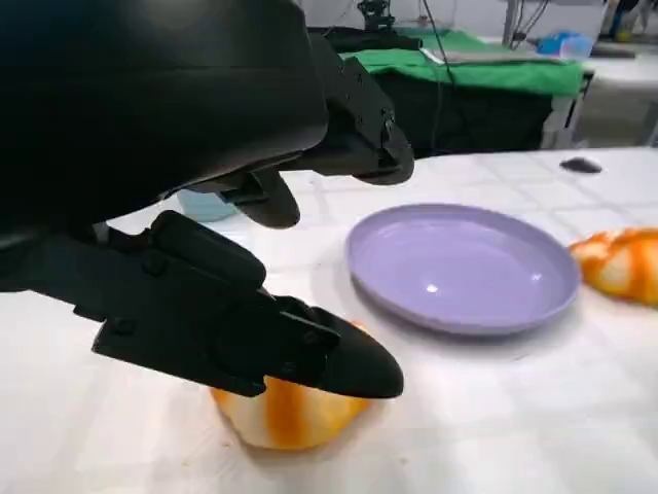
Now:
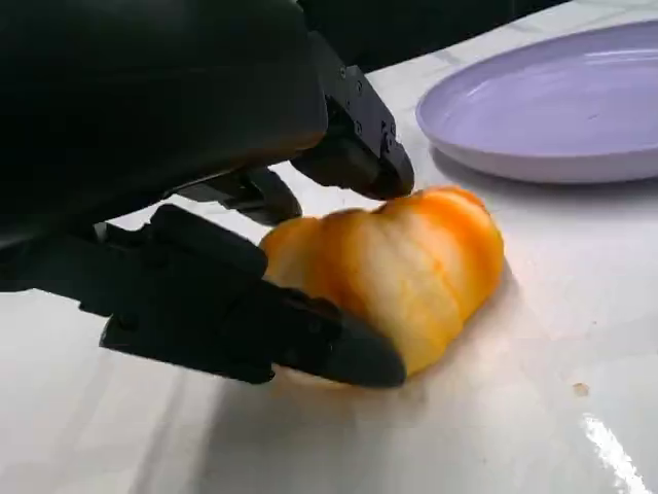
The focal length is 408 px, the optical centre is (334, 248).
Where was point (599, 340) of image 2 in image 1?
[419, 431]
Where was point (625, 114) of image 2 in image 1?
[472, 278]
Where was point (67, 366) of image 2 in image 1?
[54, 399]
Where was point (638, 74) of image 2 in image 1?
[487, 248]
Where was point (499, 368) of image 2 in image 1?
[364, 441]
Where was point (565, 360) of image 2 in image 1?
[399, 441]
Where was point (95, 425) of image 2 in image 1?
[89, 450]
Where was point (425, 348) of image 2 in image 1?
[328, 426]
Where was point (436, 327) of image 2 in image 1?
[336, 415]
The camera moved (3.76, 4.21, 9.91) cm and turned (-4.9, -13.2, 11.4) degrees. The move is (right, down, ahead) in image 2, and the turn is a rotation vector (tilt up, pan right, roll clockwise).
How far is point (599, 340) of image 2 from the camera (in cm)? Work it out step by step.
Same point in image 1: (419, 431)
Lens distortion: small
With the camera's turn undone = (419, 431) rotated by (4.9, 13.2, -11.4) degrees = (553, 374)
Shift in x = 553 - 599 = -46 px
Pixels from centre = 553 - 334 = 219 px
Depth = (focal length * move right - pixels from centre * move ahead) / shift = (408 * 3.76 - 219 * 9.91) / (-46) = (1534.08 - 2170.29) / (-46) = -636.21 / (-46) = 13.8 cm
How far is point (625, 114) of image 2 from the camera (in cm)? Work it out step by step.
Same point in image 1: (472, 278)
Lens distortion: small
With the camera's turn undone = (472, 278) rotated by (4.9, 13.2, -11.4) degrees = (587, 203)
Shift in y = 203 - 114 = 89 px
Pixels from centre = 203 - 248 = -45 px
Depth = (focal length * move down - pixels from centre * move ahead) / shift = (408 * 4.21 - (-45) * 9.91) / 89 = (1717.68 - (-445.95)) / 89 = 2163.63 / 89 = 24.3 cm
